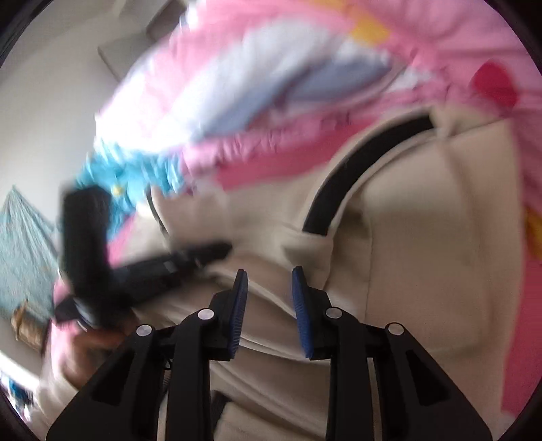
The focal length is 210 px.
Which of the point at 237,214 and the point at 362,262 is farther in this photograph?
the point at 237,214

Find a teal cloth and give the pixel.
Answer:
(24, 244)

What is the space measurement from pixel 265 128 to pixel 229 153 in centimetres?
9.1

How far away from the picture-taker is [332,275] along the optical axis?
11.8 cm

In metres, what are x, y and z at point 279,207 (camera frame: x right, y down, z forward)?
(0.009, -0.015, 0.177)

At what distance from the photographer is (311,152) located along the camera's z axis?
9.25 inches

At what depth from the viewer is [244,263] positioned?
15.8 cm

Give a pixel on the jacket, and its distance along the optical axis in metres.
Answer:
[423, 237], 0.100 metres

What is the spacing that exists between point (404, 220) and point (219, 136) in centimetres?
23.6

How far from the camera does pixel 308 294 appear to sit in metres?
0.087

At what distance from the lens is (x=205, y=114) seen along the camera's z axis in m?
0.209

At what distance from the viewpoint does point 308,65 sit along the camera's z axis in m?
0.151

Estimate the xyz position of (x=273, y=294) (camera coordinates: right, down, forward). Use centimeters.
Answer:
(0.2, 4.4, 12.8)

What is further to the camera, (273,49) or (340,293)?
(273,49)

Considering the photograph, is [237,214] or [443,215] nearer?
[443,215]

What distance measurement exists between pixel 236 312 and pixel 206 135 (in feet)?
0.783

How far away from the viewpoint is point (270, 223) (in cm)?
17.1

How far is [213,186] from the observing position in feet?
0.930

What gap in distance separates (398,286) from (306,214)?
0.070 meters

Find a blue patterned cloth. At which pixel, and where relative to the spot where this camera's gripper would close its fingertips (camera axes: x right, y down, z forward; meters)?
(136, 170), offset (-0.292, -0.157, 0.243)
